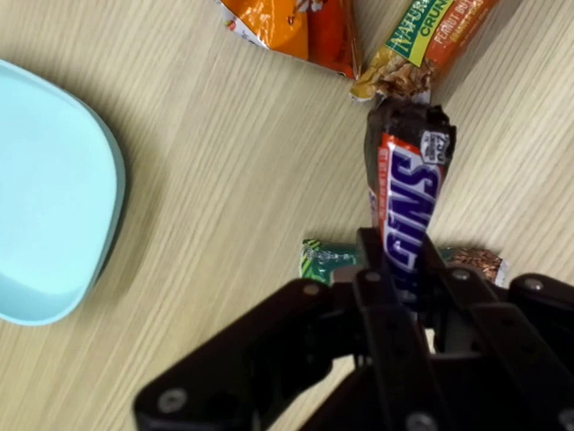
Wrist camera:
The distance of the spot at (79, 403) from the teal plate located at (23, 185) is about nineteen centimetres.
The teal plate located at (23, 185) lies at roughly thirty-five centimetres from the camera.
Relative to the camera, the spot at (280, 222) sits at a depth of thirty-one centimetres.
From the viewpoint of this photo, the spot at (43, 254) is thirty-six centimetres away.
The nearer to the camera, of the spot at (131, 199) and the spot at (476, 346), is the spot at (476, 346).
